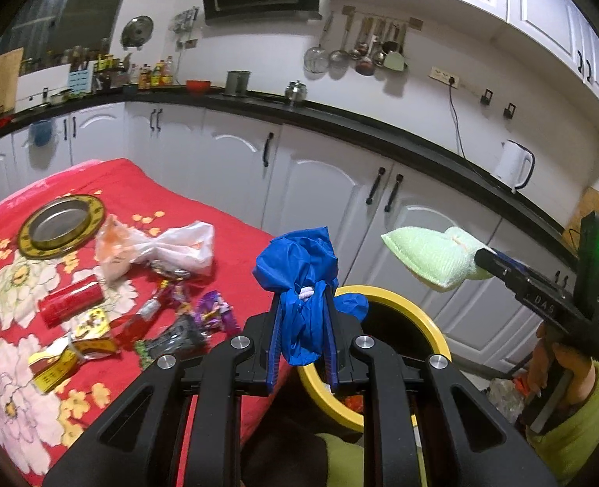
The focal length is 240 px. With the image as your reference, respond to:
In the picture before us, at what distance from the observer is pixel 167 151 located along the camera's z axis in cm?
106.5

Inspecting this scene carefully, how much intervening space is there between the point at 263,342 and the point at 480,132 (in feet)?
4.335

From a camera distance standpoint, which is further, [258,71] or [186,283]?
[258,71]

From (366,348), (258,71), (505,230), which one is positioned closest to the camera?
(366,348)

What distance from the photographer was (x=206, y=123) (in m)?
0.880

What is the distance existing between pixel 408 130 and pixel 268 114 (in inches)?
29.03

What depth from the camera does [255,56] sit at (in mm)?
1158

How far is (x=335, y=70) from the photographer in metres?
1.041

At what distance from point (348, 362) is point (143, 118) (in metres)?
1.539

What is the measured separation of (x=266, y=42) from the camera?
108.4 centimetres

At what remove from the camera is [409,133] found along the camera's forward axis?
1.033 m

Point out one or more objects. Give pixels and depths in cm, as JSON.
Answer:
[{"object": "yellow-rimmed bin", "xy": [417, 316], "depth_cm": 40.3}, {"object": "crumpled blue bag", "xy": [300, 300], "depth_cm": 10.4}]

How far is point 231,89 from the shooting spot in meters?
1.072

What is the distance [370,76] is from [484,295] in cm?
113.4

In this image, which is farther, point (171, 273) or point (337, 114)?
point (337, 114)

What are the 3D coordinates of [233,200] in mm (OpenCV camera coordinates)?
(-284, -182, 992)

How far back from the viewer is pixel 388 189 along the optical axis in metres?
0.689

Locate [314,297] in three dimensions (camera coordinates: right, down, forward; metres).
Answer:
(0.007, 0.024, 0.106)
